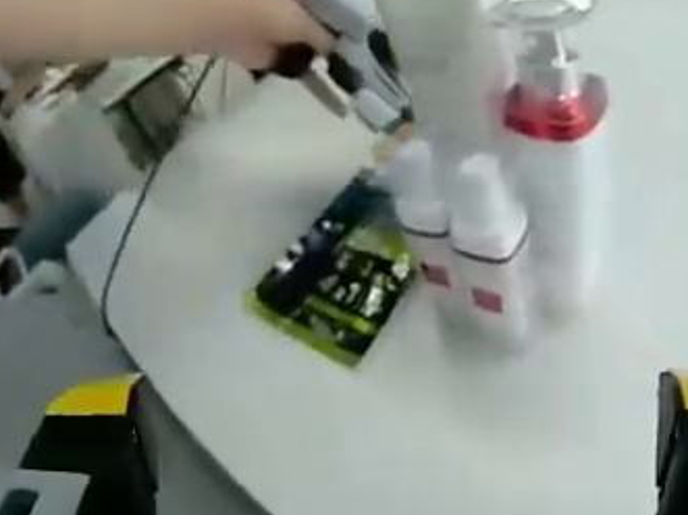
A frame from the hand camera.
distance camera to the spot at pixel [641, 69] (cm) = 34.6
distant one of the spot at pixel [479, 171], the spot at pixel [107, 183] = spot at pixel [107, 183]
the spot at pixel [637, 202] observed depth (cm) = 25.0
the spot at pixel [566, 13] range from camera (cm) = 12.0
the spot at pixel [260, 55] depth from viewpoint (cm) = 30.9
